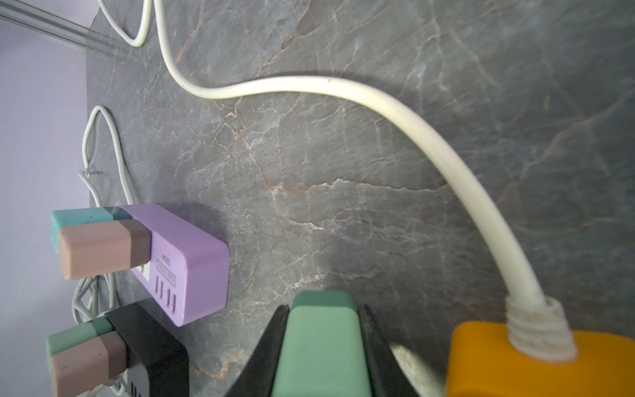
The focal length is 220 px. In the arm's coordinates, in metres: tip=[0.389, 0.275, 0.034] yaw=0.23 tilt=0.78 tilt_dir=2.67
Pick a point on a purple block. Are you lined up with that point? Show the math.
Purple block: pixel (184, 276)
Going straight down, the gripper lands at: (342, 299)
Error right in the image ≈ -0.100 m
Error up in the image ≈ 0.000 m
Image right, in the arm's axes = (cos(yaw), sin(yaw)) = (cos(0.23), sin(0.23)) = (0.974, 0.228)
Image up, in the arm's axes = (-sin(yaw), cos(yaw)) = (-0.228, 0.974)
Move = error right × image right + error up × image up = -0.100 × (0.974, 0.228) + 0.000 × (-0.228, 0.974) = (-0.097, -0.023) m
Target = tip + move = (0.389, 0.275) + (-0.097, -0.023) = (0.292, 0.252) m
Distance to move = √((-0.097)² + (-0.023)²) = 0.100 m
Lined up (within 0.02 m)? 0.100 ≥ 0.02, so no
